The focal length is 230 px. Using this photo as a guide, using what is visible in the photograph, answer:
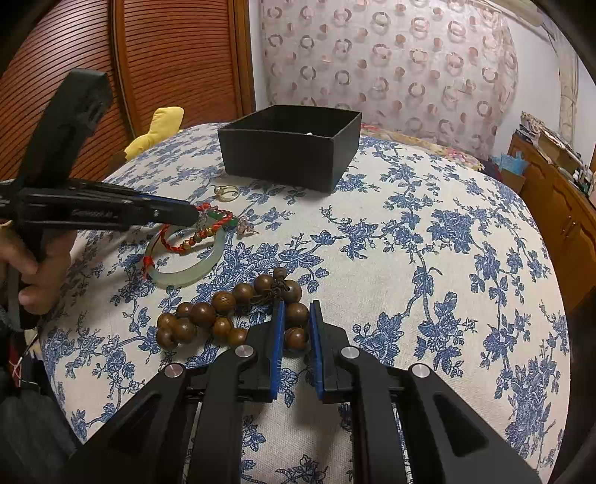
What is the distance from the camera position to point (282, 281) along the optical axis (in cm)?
13.1

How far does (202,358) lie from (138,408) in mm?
70

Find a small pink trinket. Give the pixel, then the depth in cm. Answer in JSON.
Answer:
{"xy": [245, 227], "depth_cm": 18.2}

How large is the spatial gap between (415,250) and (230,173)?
0.693 feet

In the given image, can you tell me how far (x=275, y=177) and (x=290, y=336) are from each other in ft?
0.544

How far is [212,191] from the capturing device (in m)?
0.228

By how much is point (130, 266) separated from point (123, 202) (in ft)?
0.282

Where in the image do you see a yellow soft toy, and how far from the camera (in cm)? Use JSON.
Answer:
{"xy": [155, 129], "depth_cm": 52.1}

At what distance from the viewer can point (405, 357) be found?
10.9 centimetres

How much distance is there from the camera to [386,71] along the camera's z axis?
1.354m

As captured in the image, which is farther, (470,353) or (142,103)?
(142,103)

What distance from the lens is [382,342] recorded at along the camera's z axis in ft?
0.381

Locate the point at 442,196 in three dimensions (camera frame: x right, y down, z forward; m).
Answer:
(0.163, -0.062, 0.215)

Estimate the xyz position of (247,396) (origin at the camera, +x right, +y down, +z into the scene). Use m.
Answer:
(-0.017, 0.049, 0.066)

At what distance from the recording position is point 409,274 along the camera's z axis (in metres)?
0.147

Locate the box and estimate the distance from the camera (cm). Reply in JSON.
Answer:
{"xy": [286, 153], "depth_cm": 19.9}

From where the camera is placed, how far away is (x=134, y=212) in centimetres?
11.4

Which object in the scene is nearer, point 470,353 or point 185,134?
point 470,353

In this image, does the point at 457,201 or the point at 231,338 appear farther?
the point at 457,201

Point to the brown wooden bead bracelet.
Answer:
(223, 317)

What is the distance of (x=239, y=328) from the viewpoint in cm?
11.5

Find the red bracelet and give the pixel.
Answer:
(209, 231)
